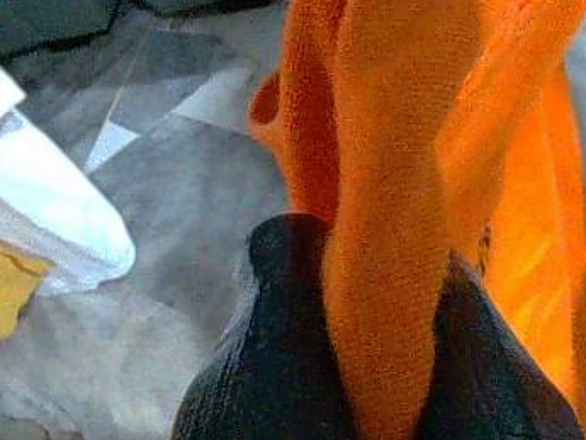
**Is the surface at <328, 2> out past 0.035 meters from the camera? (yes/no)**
yes

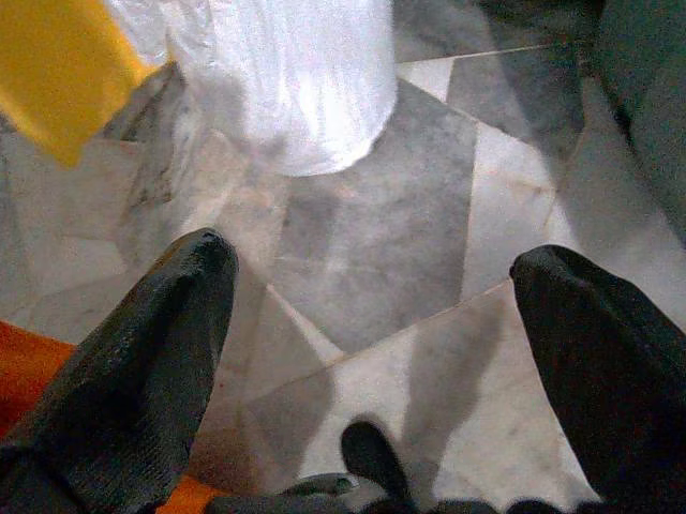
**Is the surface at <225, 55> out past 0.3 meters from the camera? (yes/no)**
yes

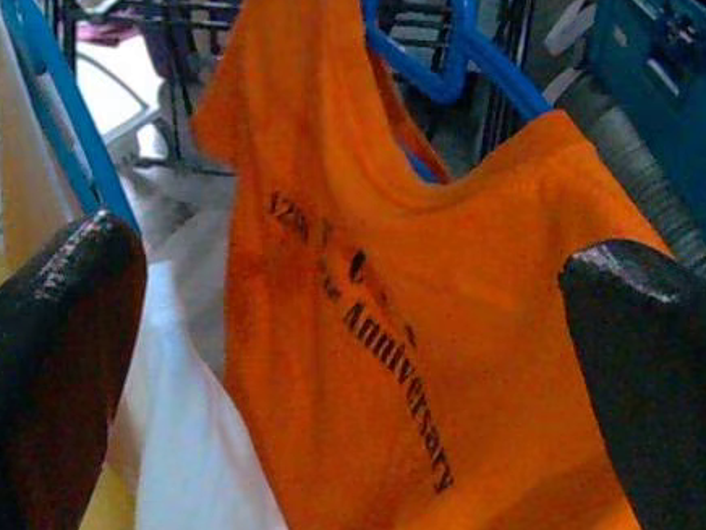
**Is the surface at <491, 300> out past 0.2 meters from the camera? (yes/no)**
yes

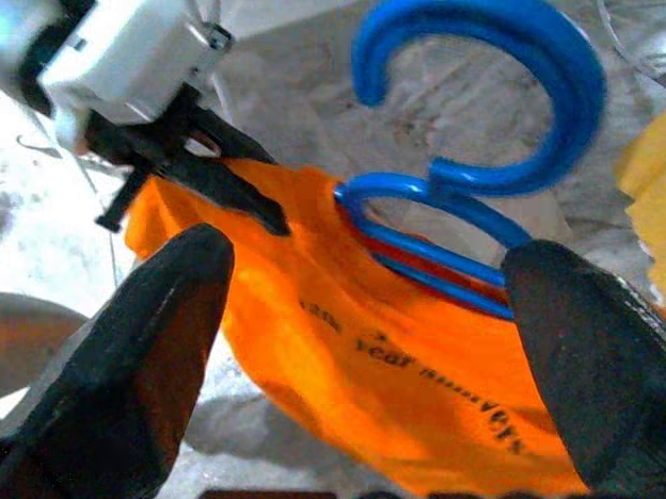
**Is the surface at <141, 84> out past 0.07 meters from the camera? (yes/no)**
yes

